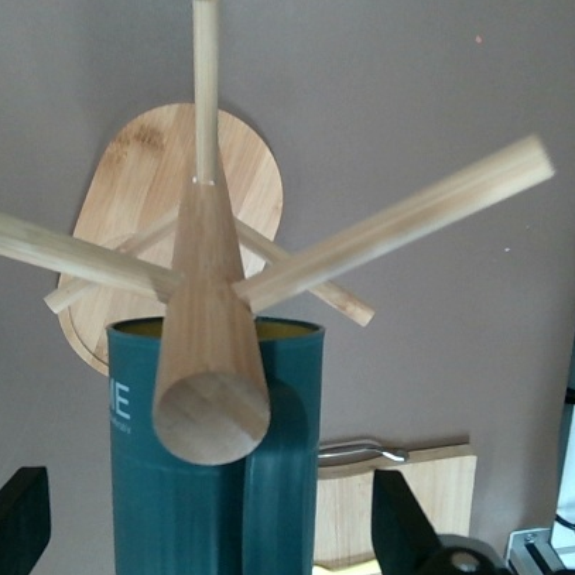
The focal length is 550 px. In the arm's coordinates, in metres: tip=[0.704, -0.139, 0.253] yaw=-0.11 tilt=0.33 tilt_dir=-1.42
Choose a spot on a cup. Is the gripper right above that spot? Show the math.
Cup: at (214, 538)
Going straight down, the gripper lands at: (210, 501)
Error right in the image: about 0.001 m
Error up in the image: about -0.007 m
Image right, in the arm's axes = (cos(yaw), sin(yaw)) = (cos(-0.11), sin(-0.11)) = (0.994, -0.110)
Image up, in the arm's axes = (-sin(yaw), cos(yaw)) = (0.110, 0.994)
Move = error right * image right + error up * image up = 0.001 * (0.994, -0.110) + (-0.007) * (0.110, 0.994) = (0.000, -0.007) m
New position = tip + move = (0.704, -0.139) + (0.000, -0.007) = (0.704, -0.146) m
Distance to move = sqrt(0.000^2 + (-0.007)^2) = 0.007 m
Lined up (within 0.02 m)? 0.007 < 0.02, so yes
